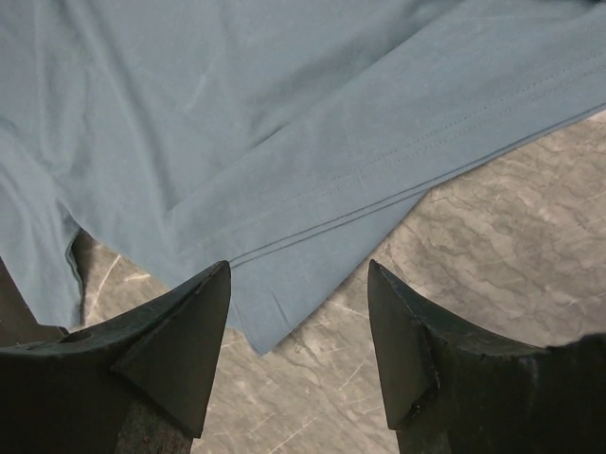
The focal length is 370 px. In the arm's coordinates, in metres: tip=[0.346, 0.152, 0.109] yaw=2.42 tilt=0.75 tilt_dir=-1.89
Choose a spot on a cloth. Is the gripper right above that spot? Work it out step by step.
Cloth: pixel (263, 134)
Spot straight below the gripper: (355, 226)
Error right in the picture: about -0.063 m
Error up in the picture: about 0.058 m
Picture right, in the arm's axes = (cos(yaw), sin(yaw)) = (cos(2.42), sin(2.42)) = (-0.751, 0.661)
Picture up, in the arm's axes = (-sin(yaw), cos(yaw)) = (-0.661, -0.751)
Move = error right * picture right + error up * picture up = -0.063 * (-0.751, 0.661) + 0.058 * (-0.661, -0.751) = (0.009, -0.085) m
Target = tip + move = (0.346, 0.152) + (0.009, -0.085) = (0.355, 0.067) m
Length of the move = sqrt(0.009^2 + (-0.085)^2) = 0.085 m
Lined up (within 0.02 m)? 0.085 >= 0.02, so no
